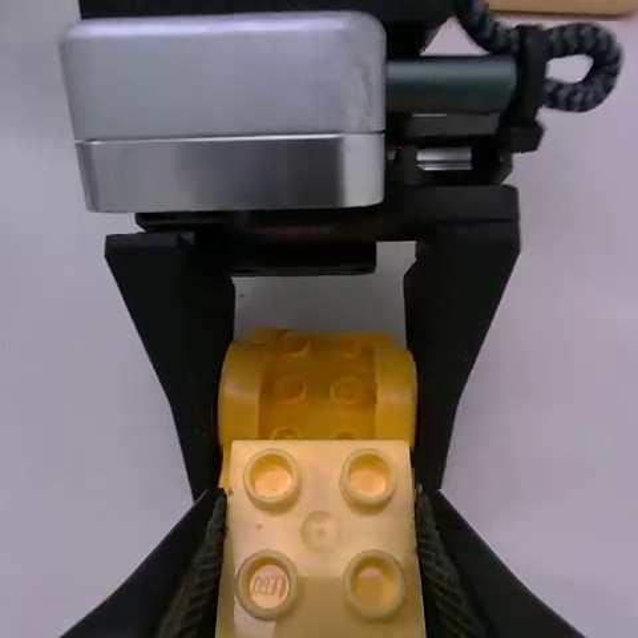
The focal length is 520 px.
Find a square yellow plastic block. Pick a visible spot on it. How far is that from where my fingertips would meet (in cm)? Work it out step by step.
Where the fingertips would meet: at (324, 516), depth ≈ 9.5 cm
Square yellow plastic block: at (320, 545), depth ≈ 8.7 cm
Ahead = object depth − fingertip depth = 8.7 − 9.5 = -0.8 cm
Right of the fingertips ≈ -0.1 cm
Down from the fingertips ≈ 0.2 cm
Straight-line distance = √(ahead² + right² + down²) = √((-0.8)² + (-0.1)² + 0.2²) = 0.8 cm
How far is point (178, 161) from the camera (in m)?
0.08
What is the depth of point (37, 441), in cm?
17.2
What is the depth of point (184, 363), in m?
0.13
